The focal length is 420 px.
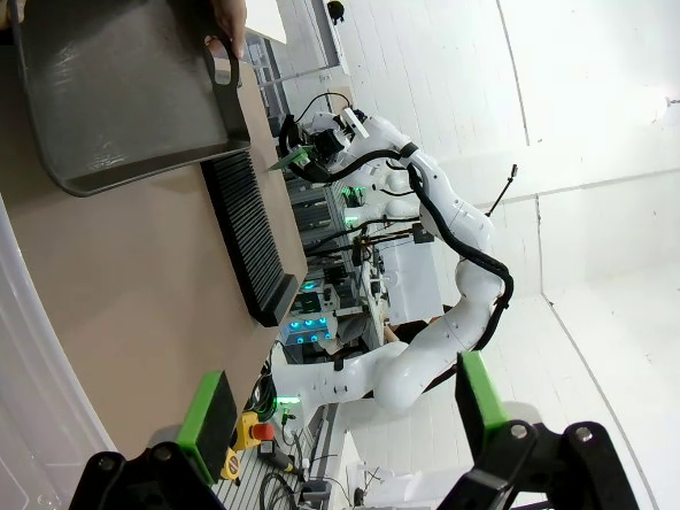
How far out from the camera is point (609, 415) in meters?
2.79

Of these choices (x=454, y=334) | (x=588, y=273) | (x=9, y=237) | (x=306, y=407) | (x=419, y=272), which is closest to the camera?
(x=9, y=237)

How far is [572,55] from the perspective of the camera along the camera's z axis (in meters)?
3.54

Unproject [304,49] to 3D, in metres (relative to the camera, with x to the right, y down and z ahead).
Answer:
(-0.332, -1.987, 3.700)

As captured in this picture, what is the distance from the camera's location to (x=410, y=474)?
4.476 feet

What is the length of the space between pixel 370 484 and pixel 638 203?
15.027ft

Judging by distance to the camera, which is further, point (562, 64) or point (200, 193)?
point (562, 64)

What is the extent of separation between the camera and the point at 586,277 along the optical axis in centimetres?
452.0

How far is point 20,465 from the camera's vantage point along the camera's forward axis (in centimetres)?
23.5

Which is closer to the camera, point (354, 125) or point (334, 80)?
point (354, 125)

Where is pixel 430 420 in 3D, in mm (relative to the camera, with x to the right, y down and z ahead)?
(836, 1528, 3580)

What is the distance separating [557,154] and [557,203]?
0.56 meters

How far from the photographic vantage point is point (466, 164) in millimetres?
4204

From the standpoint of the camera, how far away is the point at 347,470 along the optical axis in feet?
4.33

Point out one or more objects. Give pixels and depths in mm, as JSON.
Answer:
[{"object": "box", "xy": [9, 352], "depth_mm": 223}]

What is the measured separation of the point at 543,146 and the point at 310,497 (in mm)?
4126

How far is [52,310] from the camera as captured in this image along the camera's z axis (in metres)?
0.32

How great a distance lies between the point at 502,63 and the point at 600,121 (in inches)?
50.26
